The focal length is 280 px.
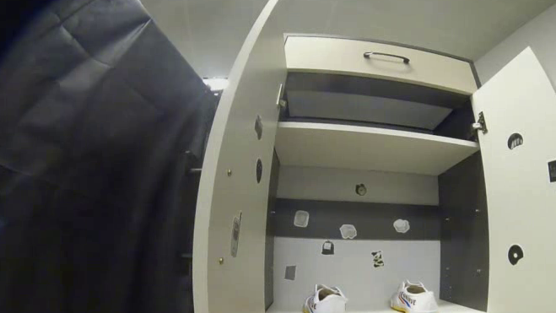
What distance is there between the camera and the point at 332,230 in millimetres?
696

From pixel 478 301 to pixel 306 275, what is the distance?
449 millimetres

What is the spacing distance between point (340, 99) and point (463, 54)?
6.452 feet

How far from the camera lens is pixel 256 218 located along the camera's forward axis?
1.299 feet

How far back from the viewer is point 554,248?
0.21 m

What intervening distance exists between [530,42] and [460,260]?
7.007 feet

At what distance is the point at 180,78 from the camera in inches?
39.82

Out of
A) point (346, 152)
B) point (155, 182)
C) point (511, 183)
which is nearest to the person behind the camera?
point (511, 183)

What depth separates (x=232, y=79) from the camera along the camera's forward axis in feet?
0.92

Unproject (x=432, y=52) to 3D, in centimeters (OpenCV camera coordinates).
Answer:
(41.2, -37.8, 65.1)

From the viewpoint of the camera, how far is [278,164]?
29.87 inches

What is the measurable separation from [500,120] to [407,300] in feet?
1.59

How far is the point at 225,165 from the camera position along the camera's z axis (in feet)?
0.85

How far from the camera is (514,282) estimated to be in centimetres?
27.7

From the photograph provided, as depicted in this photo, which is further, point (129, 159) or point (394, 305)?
point (129, 159)

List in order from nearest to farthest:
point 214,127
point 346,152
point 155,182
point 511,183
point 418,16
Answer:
point 214,127, point 511,183, point 346,152, point 155,182, point 418,16

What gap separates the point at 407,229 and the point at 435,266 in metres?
0.16

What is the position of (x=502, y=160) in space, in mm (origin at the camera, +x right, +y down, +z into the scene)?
(440, -16, 404)

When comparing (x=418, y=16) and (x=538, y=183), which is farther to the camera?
(x=418, y=16)

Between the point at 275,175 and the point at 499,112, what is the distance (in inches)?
22.35

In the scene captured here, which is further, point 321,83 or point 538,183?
point 321,83

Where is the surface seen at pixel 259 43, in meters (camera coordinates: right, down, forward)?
(-0.035, -0.170, 0.330)

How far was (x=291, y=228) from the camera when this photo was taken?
707 millimetres
